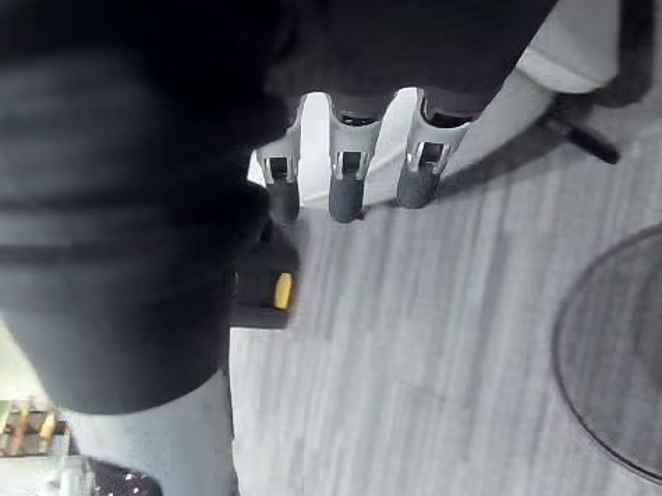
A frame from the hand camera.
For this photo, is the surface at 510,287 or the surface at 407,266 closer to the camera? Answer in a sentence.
Pretty sure it's the surface at 510,287.
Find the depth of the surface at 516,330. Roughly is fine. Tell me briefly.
Depth: 0.76 m.
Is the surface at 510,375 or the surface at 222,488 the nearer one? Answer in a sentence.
That's the surface at 222,488.
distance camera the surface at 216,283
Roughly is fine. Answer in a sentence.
The surface at 216,283 sits about 0.06 m away.
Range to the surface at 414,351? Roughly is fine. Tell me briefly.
Somewhere near 0.94 m.
